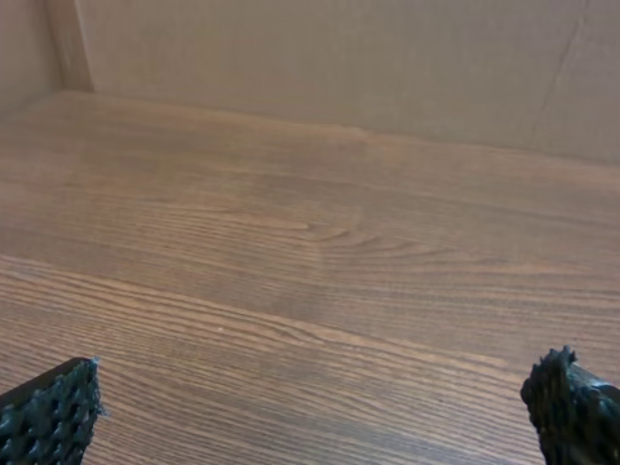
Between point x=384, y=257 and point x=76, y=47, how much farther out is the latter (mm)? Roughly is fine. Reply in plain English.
by 264 mm

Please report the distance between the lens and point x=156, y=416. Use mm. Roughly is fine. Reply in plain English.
About 248 mm from the camera.

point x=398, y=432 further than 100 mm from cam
yes

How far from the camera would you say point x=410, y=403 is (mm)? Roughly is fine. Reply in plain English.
265 mm, roughly.

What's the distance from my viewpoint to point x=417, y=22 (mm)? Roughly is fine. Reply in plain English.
524 mm from the camera.

